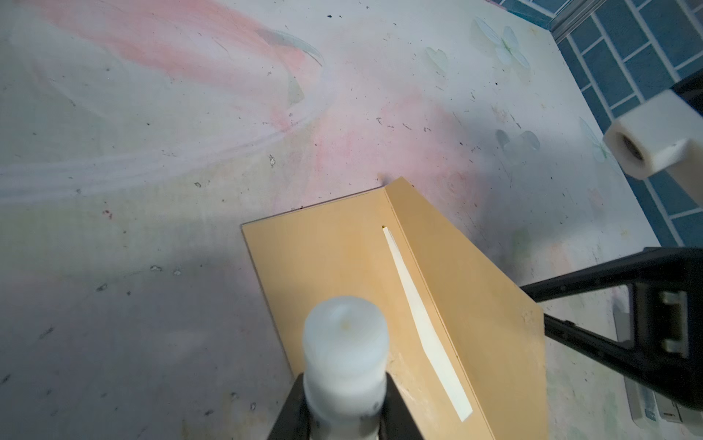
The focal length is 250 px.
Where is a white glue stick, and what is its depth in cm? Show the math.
Location: (345, 343)
Edge pixels: (304, 367), (386, 367)
Size in pixels = 386 − 304 = 82 px
Actual size ≈ 2.2 cm
Distance from the camera = focal length × actual size / size in pixels = 250 × 2.2 / 82 = 6.7 cm
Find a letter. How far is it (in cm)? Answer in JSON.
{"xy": [422, 320], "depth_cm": 17.4}
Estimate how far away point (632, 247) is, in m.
0.360
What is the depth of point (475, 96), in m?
0.303
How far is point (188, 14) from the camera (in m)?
0.174
